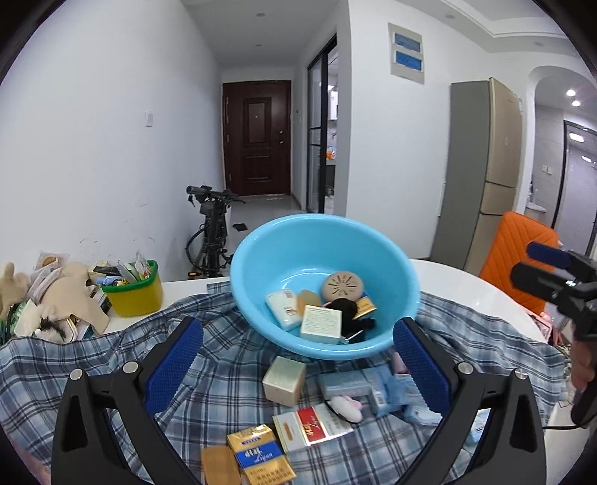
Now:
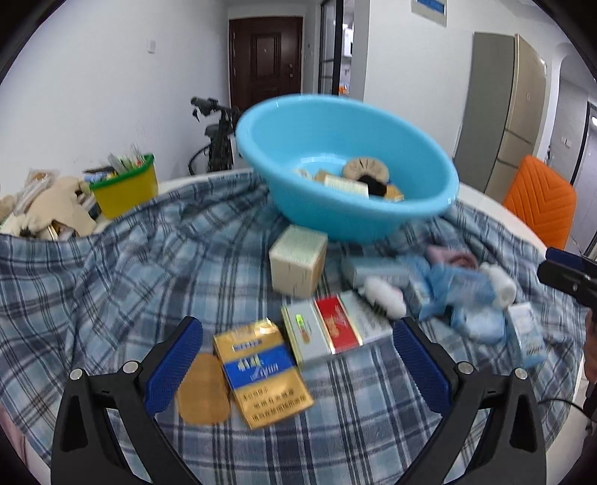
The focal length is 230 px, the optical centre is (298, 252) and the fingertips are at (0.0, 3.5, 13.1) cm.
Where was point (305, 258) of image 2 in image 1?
[288, 385]
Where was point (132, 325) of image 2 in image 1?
[166, 426]
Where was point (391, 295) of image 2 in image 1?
[350, 408]
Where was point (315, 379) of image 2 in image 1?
[297, 461]
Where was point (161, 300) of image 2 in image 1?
[185, 409]
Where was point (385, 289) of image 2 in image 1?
[346, 405]
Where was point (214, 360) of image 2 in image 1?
[228, 449]
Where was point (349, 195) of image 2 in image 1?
[321, 342]
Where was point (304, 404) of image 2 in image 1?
[290, 477]
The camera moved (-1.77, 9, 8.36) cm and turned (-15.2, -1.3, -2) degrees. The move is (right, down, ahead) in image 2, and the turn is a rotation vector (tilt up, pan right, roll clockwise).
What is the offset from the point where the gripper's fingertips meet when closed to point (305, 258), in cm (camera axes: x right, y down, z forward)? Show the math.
Same point in image 1: (288, 385)
Lens distortion: too large to triangulate
Depth by eye ≈ 21.2 cm
Right of the camera = (x - centre x) · depth / focal length = (305 - 298) · 21.2 / 230 = 0.6 cm
Down from the camera = (y - centre y) · depth / focal length = (258 - 252) · 21.2 / 230 = 0.6 cm
From the fingertips = (right, down, depth) - fingertips = (0.6, 0.6, 21.2) - (0.0, 3.5, 13.1) = (0.6, -2.9, 8.1) cm
Between the fingers? no
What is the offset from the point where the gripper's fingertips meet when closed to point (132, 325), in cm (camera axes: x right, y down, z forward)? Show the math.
Same point in image 1: (166, 426)
Lens distortion: too large to triangulate
Depth by eye ≈ 16.6 cm
Right of the camera ≈ -15.5 cm
Down from the camera ≈ 6.8 cm
From the fingertips = (right, down, depth) - fingertips = (-15.5, 6.8, 16.6) - (0.0, 3.5, 13.1) = (-15.5, 3.3, 3.5) cm
Between the fingers? no
